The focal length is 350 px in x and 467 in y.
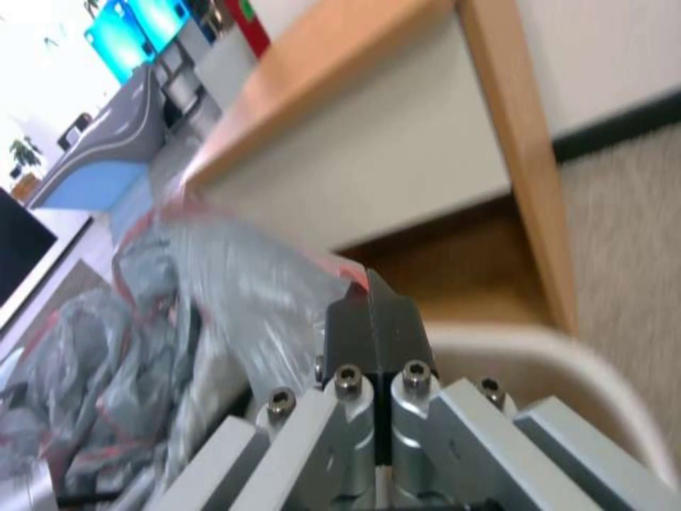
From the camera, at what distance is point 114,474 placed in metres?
0.759

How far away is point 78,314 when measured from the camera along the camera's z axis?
2.977ft

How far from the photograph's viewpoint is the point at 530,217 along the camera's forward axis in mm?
350

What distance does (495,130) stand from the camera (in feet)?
1.022

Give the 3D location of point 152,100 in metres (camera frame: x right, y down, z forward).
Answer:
(-2.813, -1.746, 5.119)

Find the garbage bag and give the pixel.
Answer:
(233, 284)

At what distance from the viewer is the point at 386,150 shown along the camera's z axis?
14.29 inches

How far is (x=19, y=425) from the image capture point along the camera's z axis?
86.7cm

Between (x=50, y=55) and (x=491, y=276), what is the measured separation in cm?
603.3

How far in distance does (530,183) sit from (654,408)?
290mm

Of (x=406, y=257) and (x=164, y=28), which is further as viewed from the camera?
(x=164, y=28)

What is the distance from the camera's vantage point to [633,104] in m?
0.606

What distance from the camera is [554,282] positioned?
39.3 centimetres

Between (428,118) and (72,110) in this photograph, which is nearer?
(428,118)

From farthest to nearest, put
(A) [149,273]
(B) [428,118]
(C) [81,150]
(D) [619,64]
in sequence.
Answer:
(C) [81,150] → (A) [149,273] → (D) [619,64] → (B) [428,118]

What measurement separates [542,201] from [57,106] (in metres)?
6.079

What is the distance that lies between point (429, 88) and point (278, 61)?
0.300 m

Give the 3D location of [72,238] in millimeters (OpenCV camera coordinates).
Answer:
(-3853, -196, 4909)
